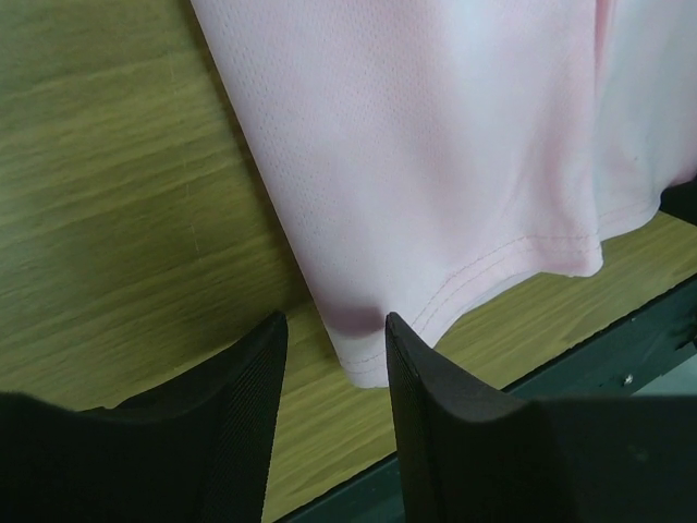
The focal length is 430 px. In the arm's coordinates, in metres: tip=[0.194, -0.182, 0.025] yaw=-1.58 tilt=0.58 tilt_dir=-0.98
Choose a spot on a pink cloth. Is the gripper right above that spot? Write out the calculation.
Pink cloth: pixel (451, 149)
Where the gripper would land: (326, 311)
Offset right in the picture ≈ 0.048 m
Offset up in the picture ≈ 0.051 m
Picture right, in the arm's axes = (cos(yaw), sin(yaw)) = (cos(-1.58), sin(-1.58)) = (-0.009, -1.000)
Picture up, in the arm's axes = (-sin(yaw), cos(yaw)) = (1.000, -0.009)
Move = offset right × picture right + offset up × picture up = 0.048 × (-0.009, -1.000) + 0.051 × (1.000, -0.009) = (0.051, -0.048) m
Target = tip + move = (0.194, -0.182) + (0.051, -0.048) = (0.245, -0.230) m
Distance to move = √(0.051² + (-0.048)²) = 0.070 m
Lined up (within 0.02 m)? 0.070 ≥ 0.02, so no
